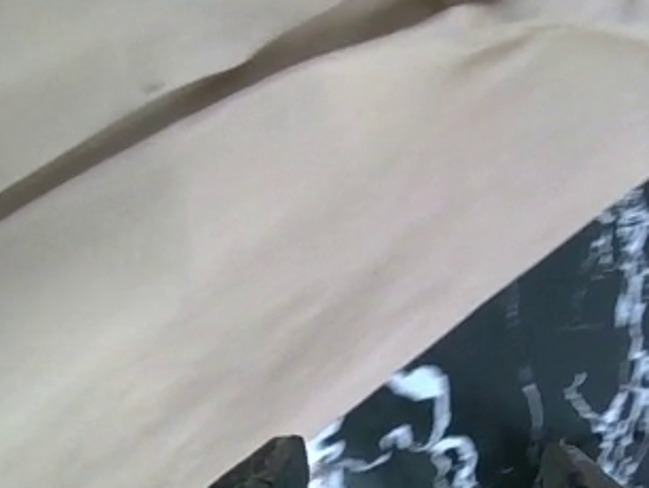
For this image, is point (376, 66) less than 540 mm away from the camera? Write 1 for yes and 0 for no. 1
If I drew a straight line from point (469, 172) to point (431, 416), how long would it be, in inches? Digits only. 3.7
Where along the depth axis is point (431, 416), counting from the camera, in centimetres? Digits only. 30.1
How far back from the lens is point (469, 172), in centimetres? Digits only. 26.6
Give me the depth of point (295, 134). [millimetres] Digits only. 227
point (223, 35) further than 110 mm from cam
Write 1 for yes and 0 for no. 1
